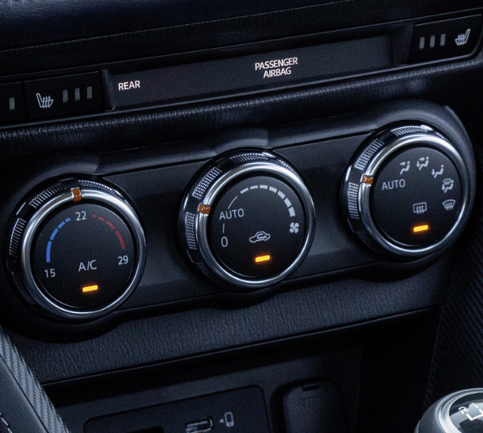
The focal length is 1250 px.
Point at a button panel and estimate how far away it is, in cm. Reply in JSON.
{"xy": [63, 96], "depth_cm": 53.7}
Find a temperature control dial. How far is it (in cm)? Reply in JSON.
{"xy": [75, 250], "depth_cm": 54.3}
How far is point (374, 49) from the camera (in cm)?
57.8
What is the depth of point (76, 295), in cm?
54.7
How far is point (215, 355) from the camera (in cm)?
60.5
